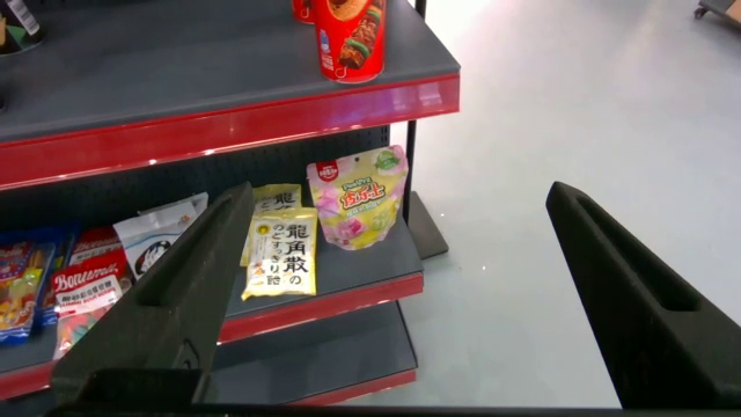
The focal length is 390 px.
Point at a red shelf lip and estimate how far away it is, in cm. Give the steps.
Location: (63, 156)
Endpoints: (226, 109), (232, 149)
Apparent size = √((232 - 226)² + (149 - 109)²) = 40 px
Actual size ≈ 3.8 cm
Depth = focal length · actual size / apparent size = 390 · 3.8 / 40 = 37.0 cm
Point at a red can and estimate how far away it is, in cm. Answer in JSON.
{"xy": [351, 19], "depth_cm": 34.2}
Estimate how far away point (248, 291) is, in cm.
70.0
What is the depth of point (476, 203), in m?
1.601
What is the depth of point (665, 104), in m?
2.026
